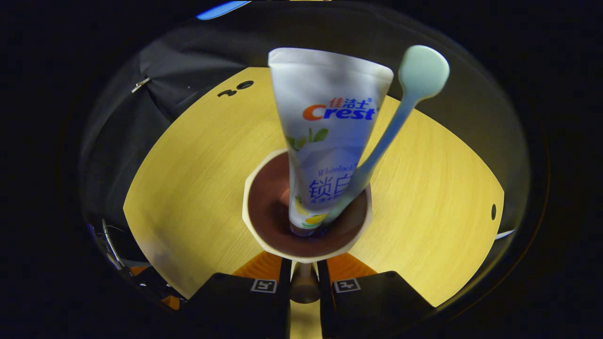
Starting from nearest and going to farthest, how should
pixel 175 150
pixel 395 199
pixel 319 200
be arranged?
1. pixel 319 200
2. pixel 395 199
3. pixel 175 150

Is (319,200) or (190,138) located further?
(190,138)

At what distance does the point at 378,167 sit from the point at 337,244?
18.1cm

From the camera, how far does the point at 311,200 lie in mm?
75

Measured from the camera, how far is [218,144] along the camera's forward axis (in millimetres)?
273

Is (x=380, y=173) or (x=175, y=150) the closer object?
(x=380, y=173)

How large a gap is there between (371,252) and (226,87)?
602 mm

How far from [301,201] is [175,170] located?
13.81 inches

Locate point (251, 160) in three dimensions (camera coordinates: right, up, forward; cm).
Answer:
(-8.5, 2.6, 24.7)

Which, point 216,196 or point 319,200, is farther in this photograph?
point 216,196

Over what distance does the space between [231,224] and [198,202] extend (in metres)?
0.09

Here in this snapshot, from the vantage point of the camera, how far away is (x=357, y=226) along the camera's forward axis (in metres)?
0.08

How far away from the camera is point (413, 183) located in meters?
0.20

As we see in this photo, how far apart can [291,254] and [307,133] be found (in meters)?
0.07

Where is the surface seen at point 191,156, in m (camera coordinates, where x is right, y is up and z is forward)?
(-0.248, 0.045, 0.273)

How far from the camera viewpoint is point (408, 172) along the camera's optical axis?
0.688 feet

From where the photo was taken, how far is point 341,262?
90 millimetres

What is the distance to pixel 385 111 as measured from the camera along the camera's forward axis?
0.27 m

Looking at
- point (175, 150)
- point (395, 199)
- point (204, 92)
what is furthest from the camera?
point (204, 92)

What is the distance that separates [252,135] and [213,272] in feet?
0.97

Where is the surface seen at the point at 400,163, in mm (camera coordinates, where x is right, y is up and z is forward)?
(166, 19, 218)

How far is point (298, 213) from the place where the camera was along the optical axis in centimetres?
8.8

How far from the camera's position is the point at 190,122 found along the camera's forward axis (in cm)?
33.6
